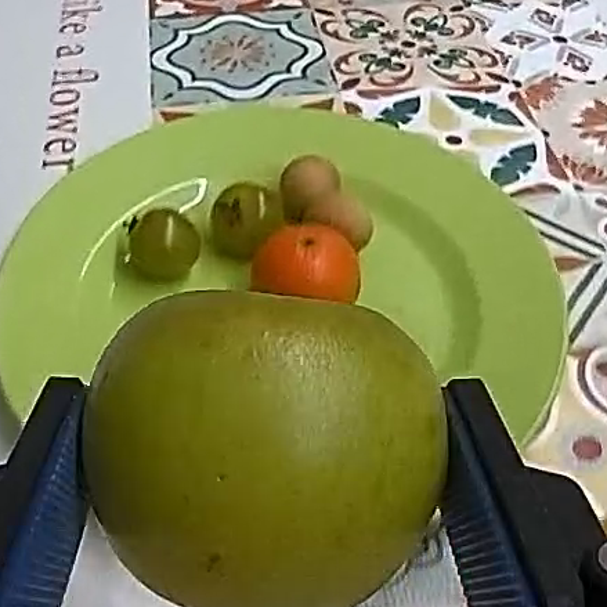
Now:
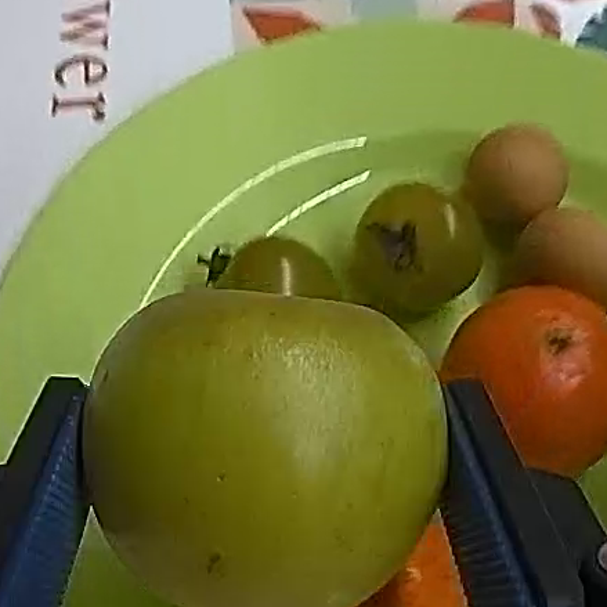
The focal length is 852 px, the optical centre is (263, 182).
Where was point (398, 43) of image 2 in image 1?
[246, 120]
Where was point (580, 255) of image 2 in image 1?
[332, 213]
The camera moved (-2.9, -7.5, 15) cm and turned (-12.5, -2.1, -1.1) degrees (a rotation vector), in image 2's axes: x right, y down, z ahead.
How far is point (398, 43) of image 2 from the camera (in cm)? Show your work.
In image 1: (246, 120)
Lens distortion: small
Corrected for the turn = (246, 120) rotated by (12.5, 2.1, 1.1) degrees = (280, -73)
Parallax in x = 280 - 398 = -118 px
Pixels from centre = 280 - 263 = 17 px
Depth = (focal length * move right - pixels from centre * move ahead) / parallax = (852 * (-2.9) - 17 * 15) / (-118) = (-2470.8 - 255) / (-118) = -2725.8 / (-118) = 23.1 cm
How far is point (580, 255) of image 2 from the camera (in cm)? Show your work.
In image 1: (332, 213)
Lens distortion: too large to triangulate
Estimated depth: about 17.6 cm
